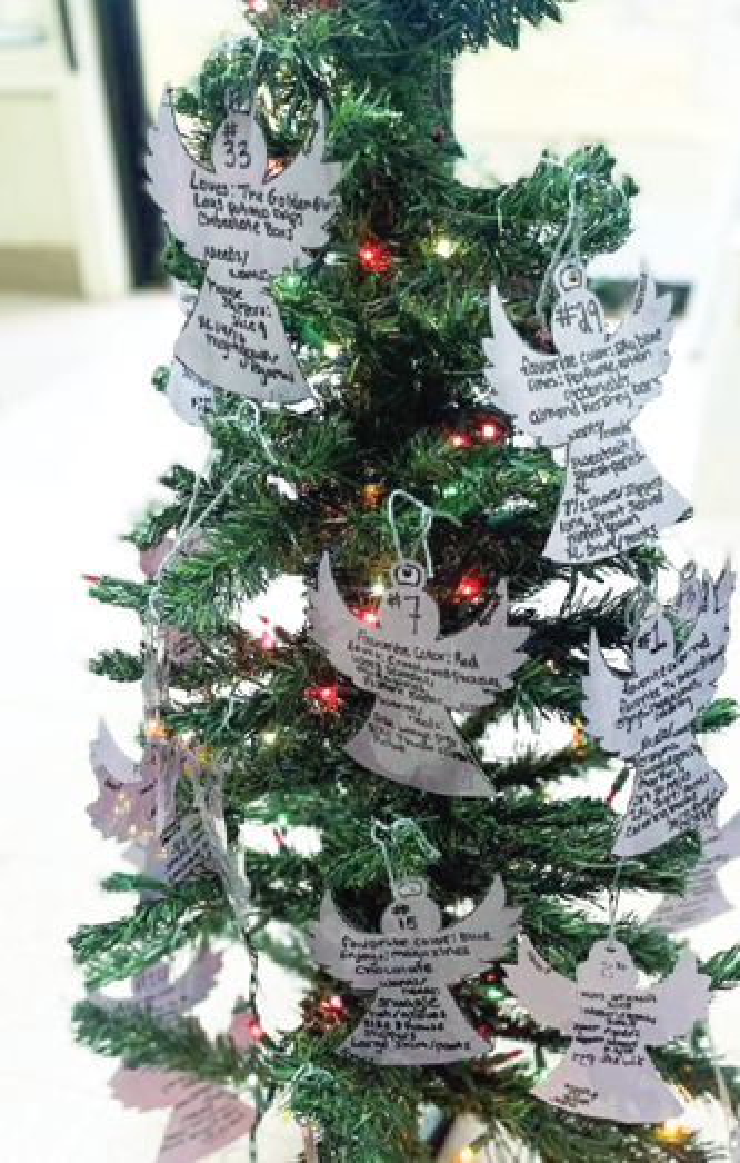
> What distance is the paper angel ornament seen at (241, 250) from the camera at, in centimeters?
Looks like 76.6cm.
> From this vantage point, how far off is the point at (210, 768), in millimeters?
Depth: 890mm.
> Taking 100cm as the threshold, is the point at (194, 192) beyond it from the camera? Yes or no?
No
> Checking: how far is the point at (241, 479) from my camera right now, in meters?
Around 0.832m.
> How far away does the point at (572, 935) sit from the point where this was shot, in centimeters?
88.6cm from the camera.
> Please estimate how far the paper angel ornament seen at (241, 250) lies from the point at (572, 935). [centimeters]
Best guess: 39.4cm.
